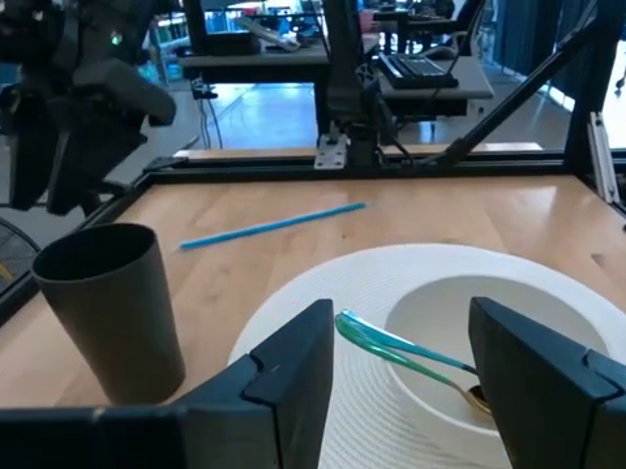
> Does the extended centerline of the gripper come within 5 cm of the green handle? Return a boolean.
false
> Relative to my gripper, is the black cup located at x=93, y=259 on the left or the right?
left
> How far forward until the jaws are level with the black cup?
Around 19.5 cm forward.
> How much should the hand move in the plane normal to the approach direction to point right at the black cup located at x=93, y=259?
The gripper should go 21.2 cm left and 6.7 cm down.
